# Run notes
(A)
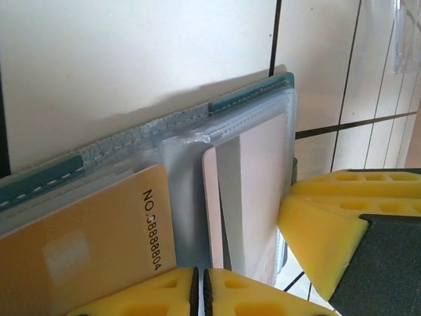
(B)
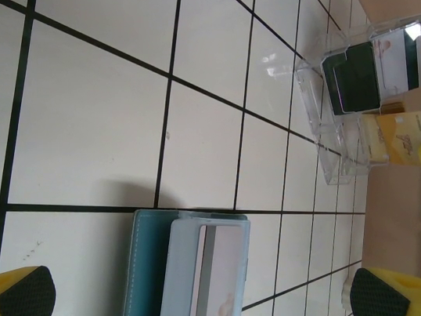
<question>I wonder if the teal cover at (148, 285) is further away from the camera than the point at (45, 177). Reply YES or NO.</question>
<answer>YES</answer>
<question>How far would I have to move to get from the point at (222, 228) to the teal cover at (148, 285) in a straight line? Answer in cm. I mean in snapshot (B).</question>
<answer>Roughly 8.8 cm</answer>
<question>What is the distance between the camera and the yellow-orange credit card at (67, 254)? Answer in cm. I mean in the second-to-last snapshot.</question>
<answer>Roughly 6.2 cm</answer>
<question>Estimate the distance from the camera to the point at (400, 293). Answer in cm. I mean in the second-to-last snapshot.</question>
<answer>Roughly 10.5 cm</answer>
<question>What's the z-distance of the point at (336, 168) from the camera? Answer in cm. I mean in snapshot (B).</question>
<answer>Roughly 51.9 cm</answer>
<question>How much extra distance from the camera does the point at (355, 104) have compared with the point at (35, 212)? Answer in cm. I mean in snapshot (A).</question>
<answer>Roughly 17.0 cm</answer>
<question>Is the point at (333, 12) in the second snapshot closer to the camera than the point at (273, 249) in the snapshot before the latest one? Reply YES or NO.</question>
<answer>NO</answer>
